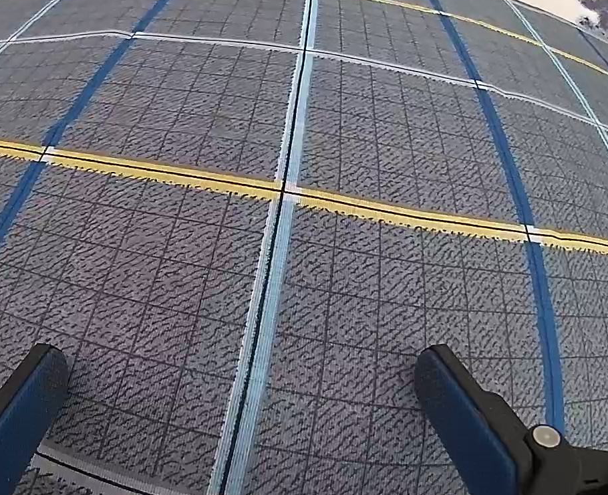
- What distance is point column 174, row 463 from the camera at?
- The camera is 9.5 centimeters from point column 174, row 463.
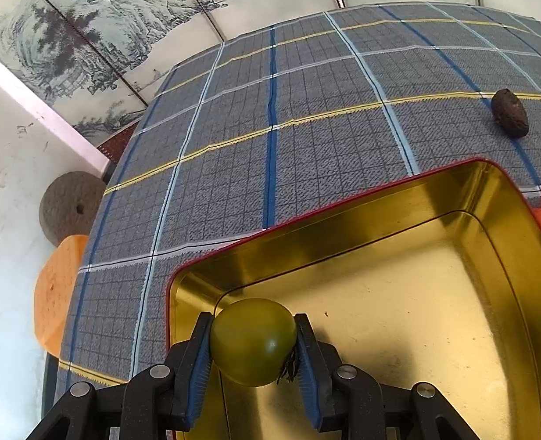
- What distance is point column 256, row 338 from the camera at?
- The camera is 9.2 centimeters from point column 256, row 338.
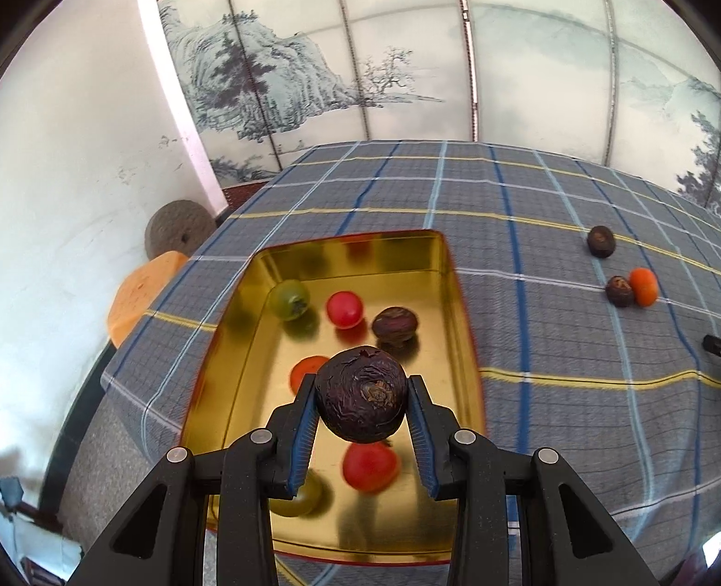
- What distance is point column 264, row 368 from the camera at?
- The camera is 22.1 centimeters from point column 264, row 368.
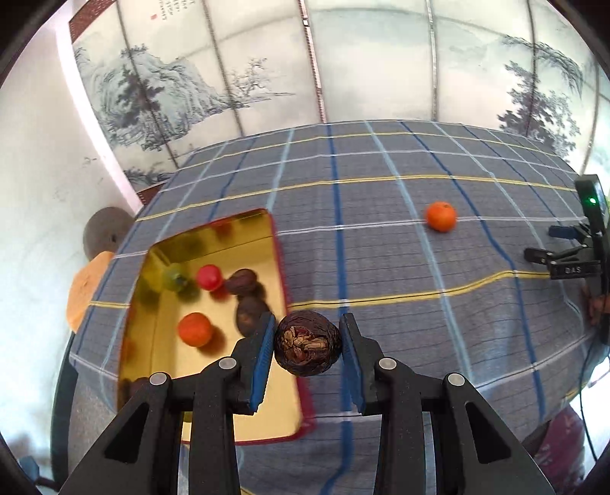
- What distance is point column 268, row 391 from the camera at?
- The camera is 17.8 centimeters from point column 268, row 391.
